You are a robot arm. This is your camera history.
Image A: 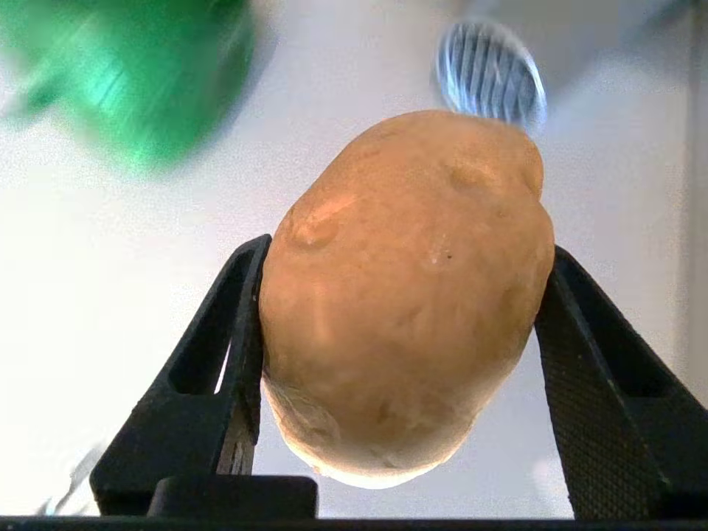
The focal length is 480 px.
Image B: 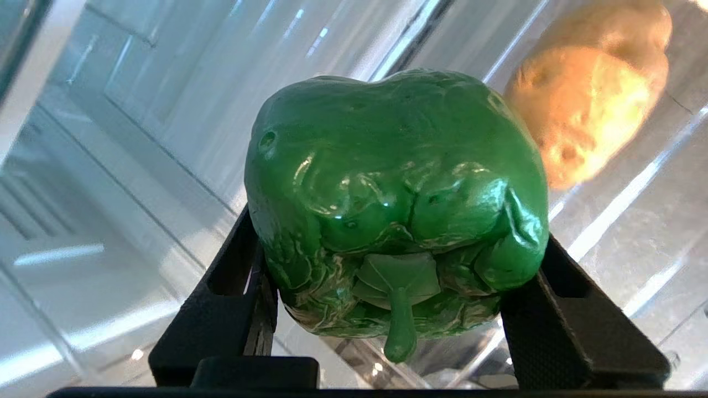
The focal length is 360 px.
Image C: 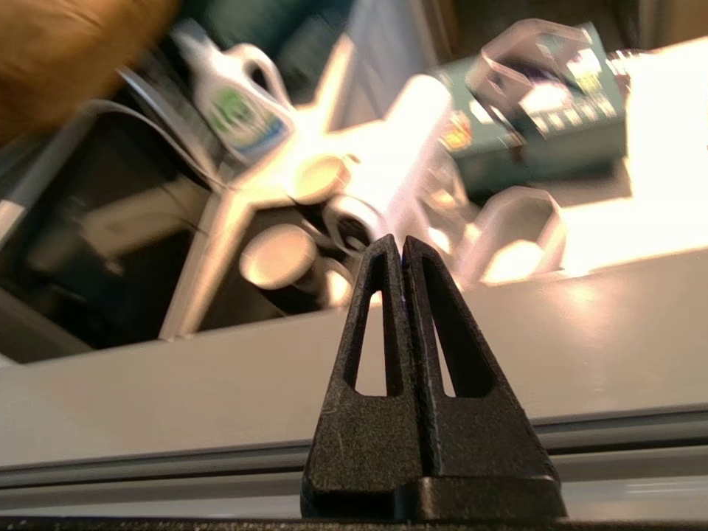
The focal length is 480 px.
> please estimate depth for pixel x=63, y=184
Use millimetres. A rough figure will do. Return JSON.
{"estimate_mm": 571}
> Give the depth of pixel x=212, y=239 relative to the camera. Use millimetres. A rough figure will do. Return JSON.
{"estimate_mm": 807}
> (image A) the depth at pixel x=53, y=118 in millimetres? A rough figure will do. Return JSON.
{"estimate_mm": 209}
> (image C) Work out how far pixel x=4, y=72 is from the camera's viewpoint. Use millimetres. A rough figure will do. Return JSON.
{"estimate_mm": 470}
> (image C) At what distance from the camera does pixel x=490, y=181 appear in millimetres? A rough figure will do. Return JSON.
{"estimate_mm": 624}
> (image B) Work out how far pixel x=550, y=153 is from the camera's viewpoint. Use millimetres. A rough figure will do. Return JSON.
{"estimate_mm": 164}
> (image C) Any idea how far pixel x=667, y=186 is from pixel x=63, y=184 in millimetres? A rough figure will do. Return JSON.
{"estimate_mm": 717}
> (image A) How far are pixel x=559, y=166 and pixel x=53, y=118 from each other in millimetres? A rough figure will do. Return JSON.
{"estimate_mm": 230}
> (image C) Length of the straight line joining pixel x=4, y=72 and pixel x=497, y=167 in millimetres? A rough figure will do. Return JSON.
{"estimate_mm": 551}
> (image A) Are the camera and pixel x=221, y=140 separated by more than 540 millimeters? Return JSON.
{"estimate": false}
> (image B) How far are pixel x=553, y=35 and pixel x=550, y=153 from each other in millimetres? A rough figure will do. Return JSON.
{"estimate_mm": 55}
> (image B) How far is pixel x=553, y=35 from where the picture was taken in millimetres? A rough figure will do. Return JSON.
{"estimate_mm": 163}
